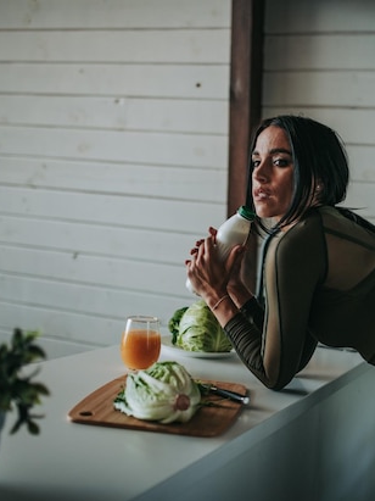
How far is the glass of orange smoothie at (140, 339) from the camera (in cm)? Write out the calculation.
Opposite edges: (140, 315), (140, 370)
Physical size across the line of sight ≈ 13.2 cm
Size in pixels = 370 − 315 = 55 px
Focal length ≈ 720 px
Depth = focal length × physical size ÷ size in pixels = 720 × 13.2 ÷ 55 = 172.8 cm
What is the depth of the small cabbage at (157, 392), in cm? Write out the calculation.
Opposite edges: (113, 400), (201, 399)
Physical size across the line of sight ≈ 17.1 cm
Size in pixels = √((201 − 113)² + (400 − 399)²) = 88 px
Depth = focal length × physical size ÷ size in pixels = 720 × 17.1 ÷ 88 = 139.9 cm
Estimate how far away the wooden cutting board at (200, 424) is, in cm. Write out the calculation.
Opposite edges: (75, 404), (240, 414)
Physical size across the line of sight ≈ 32.7 cm
Size in pixels = √((240 − 75)² + (414 − 404)²) = 165 px
Depth = focal length × physical size ÷ size in pixels = 720 × 32.7 ÷ 165 = 142.7 cm
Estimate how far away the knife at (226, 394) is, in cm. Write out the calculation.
Opposite edges: (202, 386), (249, 401)
Physical size across the line of sight ≈ 10.9 cm
Size in pixels = √((249 − 202)² + (401 − 386)²) = 49 px
Depth = focal length × physical size ÷ size in pixels = 720 × 10.9 ÷ 49 = 160.2 cm
